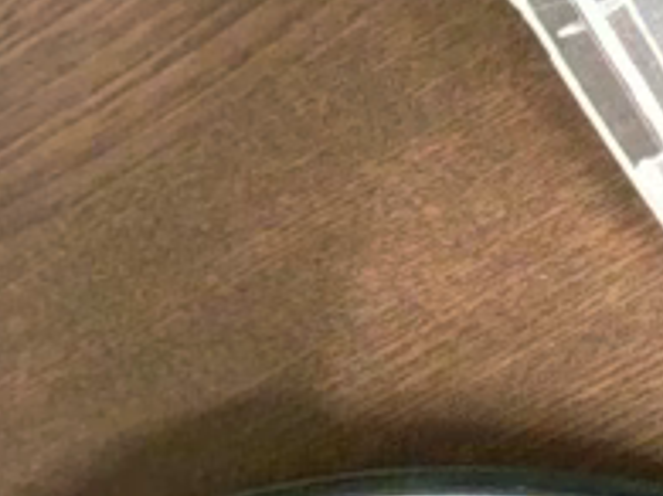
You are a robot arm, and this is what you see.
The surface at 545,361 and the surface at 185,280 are 7.7 cm apart.
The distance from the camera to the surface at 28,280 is 24.8 cm.
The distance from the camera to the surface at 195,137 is 23.7 cm.
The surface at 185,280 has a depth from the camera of 23.6 cm.
